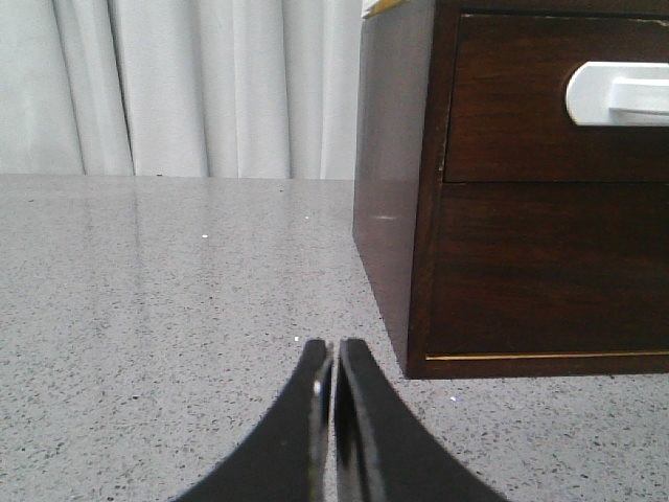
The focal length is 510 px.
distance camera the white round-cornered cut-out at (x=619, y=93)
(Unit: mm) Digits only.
247

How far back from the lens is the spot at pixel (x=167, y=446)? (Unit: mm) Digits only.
247

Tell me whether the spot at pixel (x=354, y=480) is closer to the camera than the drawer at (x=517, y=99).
yes

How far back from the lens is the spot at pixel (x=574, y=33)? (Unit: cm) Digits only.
24.7

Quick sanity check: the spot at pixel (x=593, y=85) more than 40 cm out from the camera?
no

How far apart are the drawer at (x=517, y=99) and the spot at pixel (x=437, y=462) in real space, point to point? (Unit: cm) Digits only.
22.1

